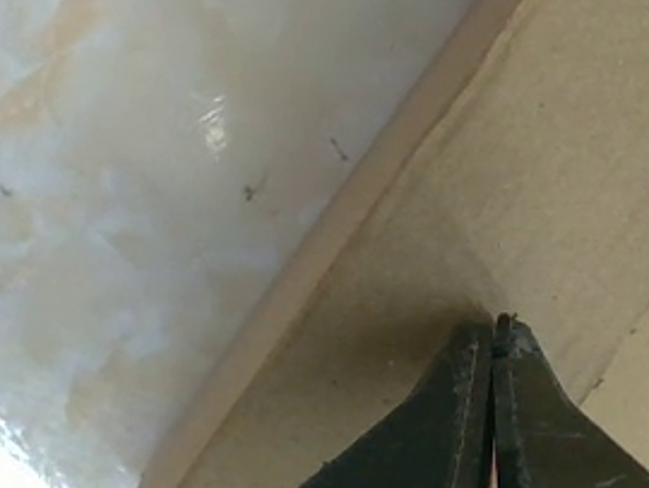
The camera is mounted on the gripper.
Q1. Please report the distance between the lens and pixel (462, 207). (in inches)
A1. 5.7 in

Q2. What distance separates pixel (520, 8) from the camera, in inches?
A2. 5.5 in

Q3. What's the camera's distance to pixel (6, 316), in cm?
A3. 23.3 cm

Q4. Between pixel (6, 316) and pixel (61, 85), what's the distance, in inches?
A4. 2.2 in

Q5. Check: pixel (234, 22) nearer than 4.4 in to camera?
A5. No

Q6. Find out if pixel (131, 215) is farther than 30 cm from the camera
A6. No

